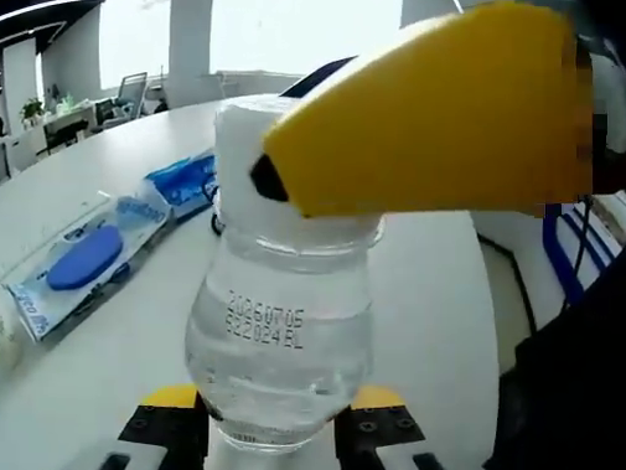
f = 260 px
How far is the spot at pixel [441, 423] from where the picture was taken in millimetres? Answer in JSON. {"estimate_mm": 151}
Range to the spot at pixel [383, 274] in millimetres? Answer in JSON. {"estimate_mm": 281}
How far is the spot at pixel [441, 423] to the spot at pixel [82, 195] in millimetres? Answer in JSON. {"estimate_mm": 617}
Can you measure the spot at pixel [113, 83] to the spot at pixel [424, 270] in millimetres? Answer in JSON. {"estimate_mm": 4578}
